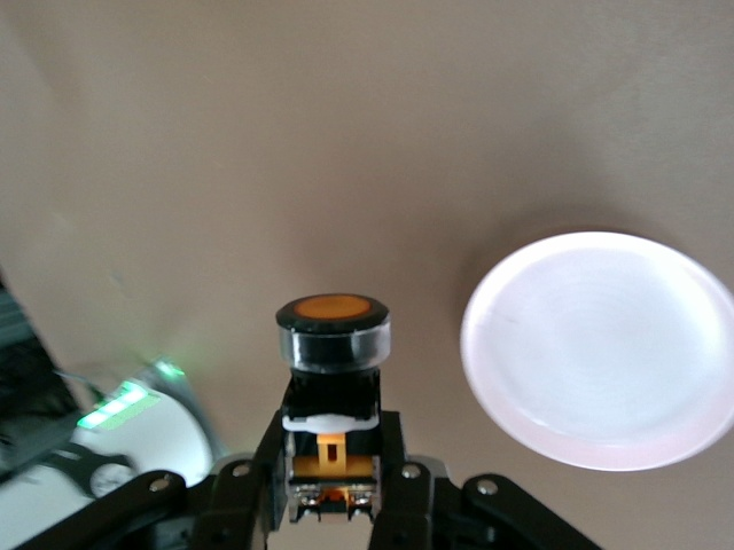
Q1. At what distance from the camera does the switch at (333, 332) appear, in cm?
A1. 13

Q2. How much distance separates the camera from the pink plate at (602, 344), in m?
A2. 0.33

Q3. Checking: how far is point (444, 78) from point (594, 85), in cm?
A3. 10

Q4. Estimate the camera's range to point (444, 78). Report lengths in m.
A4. 0.33

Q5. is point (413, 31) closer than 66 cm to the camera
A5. Yes

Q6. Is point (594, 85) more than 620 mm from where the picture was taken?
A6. No

